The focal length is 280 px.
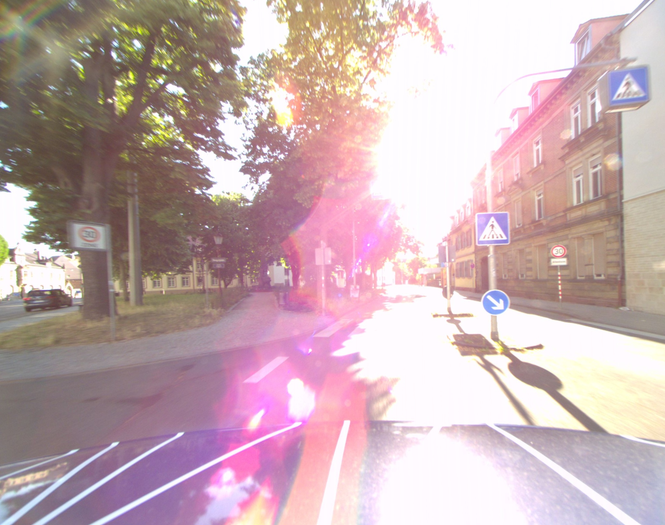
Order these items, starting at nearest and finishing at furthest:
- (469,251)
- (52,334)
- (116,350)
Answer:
(116,350), (52,334), (469,251)

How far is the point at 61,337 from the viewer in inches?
300

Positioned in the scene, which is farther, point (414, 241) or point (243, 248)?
point (243, 248)

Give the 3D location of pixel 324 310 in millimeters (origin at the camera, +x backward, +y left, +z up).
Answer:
(-12140, 300, -2136)

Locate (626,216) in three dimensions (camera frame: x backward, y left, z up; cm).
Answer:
(-1070, -1189, 184)

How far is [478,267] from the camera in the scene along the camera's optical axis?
2764cm

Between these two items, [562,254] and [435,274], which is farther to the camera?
[435,274]

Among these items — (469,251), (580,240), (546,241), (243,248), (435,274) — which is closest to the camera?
(580,240)

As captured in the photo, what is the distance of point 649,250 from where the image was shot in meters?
9.78

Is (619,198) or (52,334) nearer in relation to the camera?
(52,334)

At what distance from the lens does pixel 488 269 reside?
27.4 meters

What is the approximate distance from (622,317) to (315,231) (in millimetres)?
14058

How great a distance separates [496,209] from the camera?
913 inches

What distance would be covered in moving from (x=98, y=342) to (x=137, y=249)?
9600 millimetres

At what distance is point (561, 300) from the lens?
1458cm

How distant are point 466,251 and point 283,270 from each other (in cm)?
4259

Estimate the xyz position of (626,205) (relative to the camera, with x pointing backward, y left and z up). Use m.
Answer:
(-10.70, -11.84, 2.27)

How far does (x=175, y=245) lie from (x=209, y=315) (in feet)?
32.0

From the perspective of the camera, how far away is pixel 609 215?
37.2 ft

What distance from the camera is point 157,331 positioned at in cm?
853

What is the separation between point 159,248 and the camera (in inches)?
697

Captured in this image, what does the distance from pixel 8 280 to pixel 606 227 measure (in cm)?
10567

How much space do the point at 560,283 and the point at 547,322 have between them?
14.5 ft
